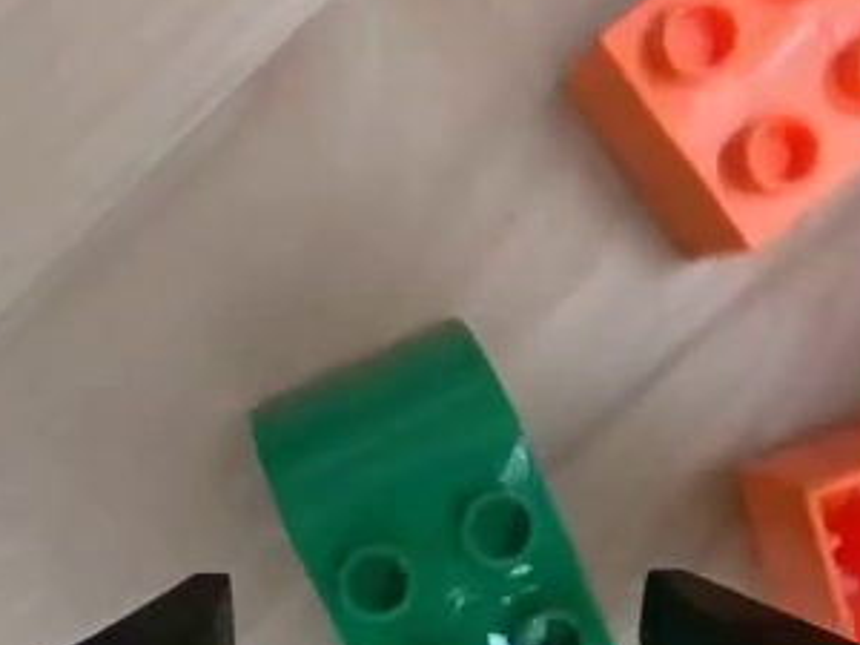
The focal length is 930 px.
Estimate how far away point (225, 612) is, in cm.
9.7
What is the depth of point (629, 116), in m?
0.116
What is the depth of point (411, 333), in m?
0.131
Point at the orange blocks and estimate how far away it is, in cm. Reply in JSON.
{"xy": [809, 61], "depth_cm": 10.8}
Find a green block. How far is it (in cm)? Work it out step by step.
Pixel: (442, 563)
Opposite edges: (331, 613), (558, 511)
Apparent size = √((558 - 331)² + (613 - 511)²) = 249 px
True size ≈ 2.9 cm
Distance = focal length · true size / apparent size = 930 · 2.9 / 249 = 10.8 cm
